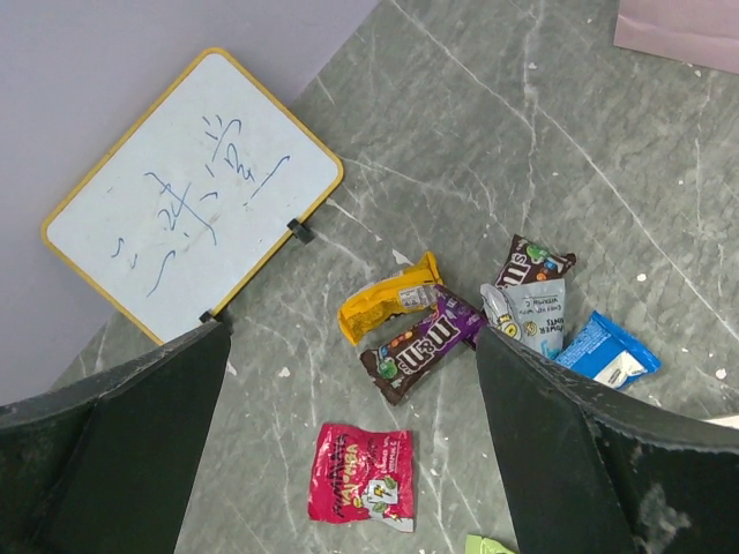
> Checking: how far is the spot at pixel <544, 319> from the spot at pixel <194, 244>? Give it in metres. A rough figure will do.
~0.38 m
> Compute the depth of the spot at pixel <597, 238> in camera coordinates. Give it in metres. A rough figure will do.
~0.42 m
> Camera distance of the spot at pixel <234, 208>? Give it in metres. A rough figure will do.
~0.52 m
